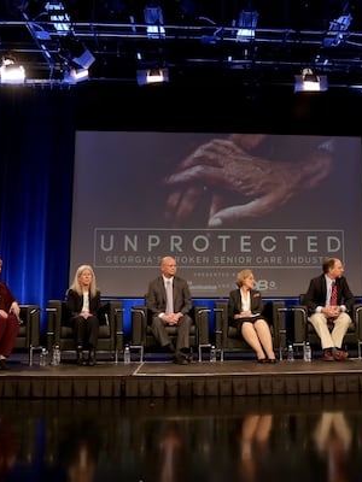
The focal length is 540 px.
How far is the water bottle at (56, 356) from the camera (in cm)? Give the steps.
Endpoints: (57, 344), (55, 365)
Physical size ≈ 17.6 cm
Size in the image = √((57 - 55)² + (365 - 344)²) = 21 px
Depth = focal length × physical size / size in the image = 540 × 17.6 / 21 = 452.6 cm
